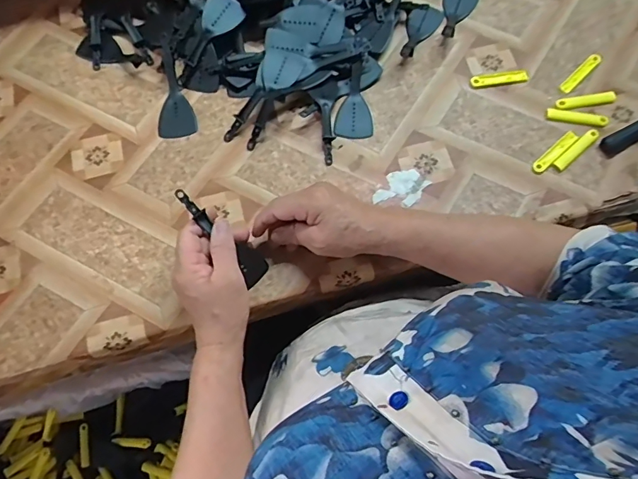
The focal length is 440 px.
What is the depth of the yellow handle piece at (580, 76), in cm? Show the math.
Opposite edges: (561, 92), (599, 54)
Actual size: about 6.9 cm
Size in pixels = sqrt((599 - 561)^2 + (92 - 54)^2) = 54 px
Depth = focal length * actual size / size in pixels = 440 * 6.9 / 54 = 56.2 cm
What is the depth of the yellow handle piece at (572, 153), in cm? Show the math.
Opposite edges: (555, 169), (597, 130)
Actual size: about 6.9 cm
Size in pixels = sqrt((597 - 555)^2 + (169 - 130)^2) = 57 px
Depth = focal length * actual size / size in pixels = 440 * 6.9 / 57 = 53.3 cm
